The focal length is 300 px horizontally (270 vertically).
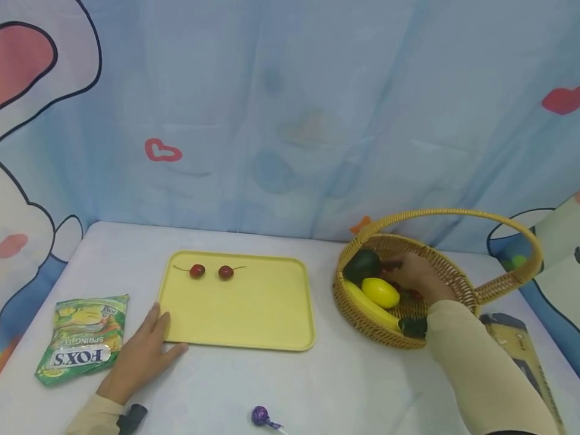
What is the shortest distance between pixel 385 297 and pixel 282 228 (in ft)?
0.892

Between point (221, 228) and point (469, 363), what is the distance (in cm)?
52.9

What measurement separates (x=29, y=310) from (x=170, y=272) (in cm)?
26.8

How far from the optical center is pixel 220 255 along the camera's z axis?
666mm

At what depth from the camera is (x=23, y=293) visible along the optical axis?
46.7 cm

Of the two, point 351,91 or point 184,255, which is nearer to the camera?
point 351,91

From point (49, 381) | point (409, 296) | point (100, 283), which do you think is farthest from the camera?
point (409, 296)

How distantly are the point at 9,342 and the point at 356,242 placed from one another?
24.95 inches

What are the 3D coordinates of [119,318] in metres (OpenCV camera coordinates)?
(-0.316, 0.212, 0.508)

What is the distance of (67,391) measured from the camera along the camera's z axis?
41.9 centimetres

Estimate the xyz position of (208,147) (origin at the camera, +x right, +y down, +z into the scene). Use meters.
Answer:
(-0.154, -0.147, 0.541)

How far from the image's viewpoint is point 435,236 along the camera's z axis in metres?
0.768

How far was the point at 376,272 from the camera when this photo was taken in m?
0.677

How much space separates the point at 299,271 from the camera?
67.6cm

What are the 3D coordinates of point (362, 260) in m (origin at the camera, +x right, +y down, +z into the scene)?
(0.146, 0.101, 0.658)

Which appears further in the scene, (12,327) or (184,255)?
(184,255)

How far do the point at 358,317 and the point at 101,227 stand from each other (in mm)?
617

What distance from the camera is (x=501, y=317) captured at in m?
0.675

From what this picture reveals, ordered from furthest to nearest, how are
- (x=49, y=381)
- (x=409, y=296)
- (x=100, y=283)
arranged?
(x=409, y=296), (x=100, y=283), (x=49, y=381)

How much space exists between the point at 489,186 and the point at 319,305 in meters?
0.426

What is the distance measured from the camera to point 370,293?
2.026 ft

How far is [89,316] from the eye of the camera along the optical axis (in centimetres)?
48.1

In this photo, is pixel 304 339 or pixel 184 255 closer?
pixel 304 339
